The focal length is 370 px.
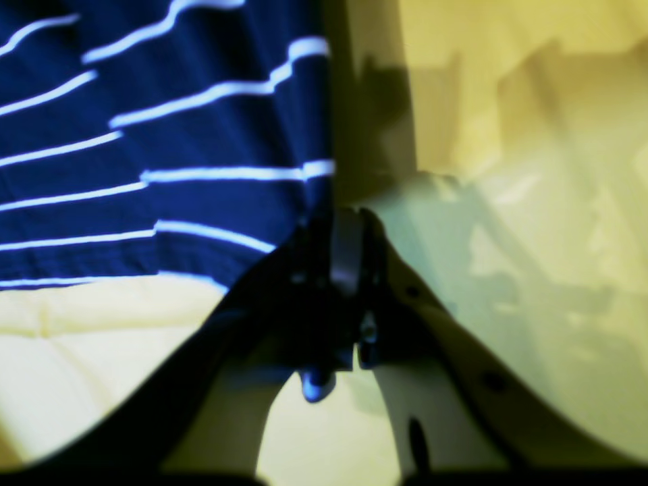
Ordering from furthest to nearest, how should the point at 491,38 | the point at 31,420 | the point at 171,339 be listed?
the point at 31,420 > the point at 171,339 > the point at 491,38

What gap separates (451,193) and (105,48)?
0.163m

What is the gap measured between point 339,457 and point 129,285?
6.95 inches

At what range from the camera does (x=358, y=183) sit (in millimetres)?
167

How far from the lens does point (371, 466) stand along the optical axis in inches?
9.23

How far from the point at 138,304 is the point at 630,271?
26.5 centimetres

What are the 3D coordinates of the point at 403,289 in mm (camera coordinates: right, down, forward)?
(19, 11, 86)

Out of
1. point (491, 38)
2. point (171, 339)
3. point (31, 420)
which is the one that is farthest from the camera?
point (31, 420)

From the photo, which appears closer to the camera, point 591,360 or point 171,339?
point 591,360

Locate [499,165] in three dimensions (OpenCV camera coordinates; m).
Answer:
(0.070, -0.031, 0.144)

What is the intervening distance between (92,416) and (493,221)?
13.39 inches

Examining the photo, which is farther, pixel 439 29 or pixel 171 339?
pixel 171 339

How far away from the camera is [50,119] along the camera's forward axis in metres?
0.185

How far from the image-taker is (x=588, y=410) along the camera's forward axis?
0.175 metres

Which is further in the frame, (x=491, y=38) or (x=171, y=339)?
(x=171, y=339)

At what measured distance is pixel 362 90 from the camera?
0.493ft

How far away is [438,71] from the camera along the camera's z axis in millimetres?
139

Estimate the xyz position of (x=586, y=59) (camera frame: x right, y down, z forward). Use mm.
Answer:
(90, -63, 123)

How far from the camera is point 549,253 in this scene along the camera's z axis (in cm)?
15.2

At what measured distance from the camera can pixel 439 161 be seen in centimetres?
15.1

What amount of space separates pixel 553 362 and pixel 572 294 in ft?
0.121

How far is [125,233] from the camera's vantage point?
197mm

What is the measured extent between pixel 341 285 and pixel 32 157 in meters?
0.197
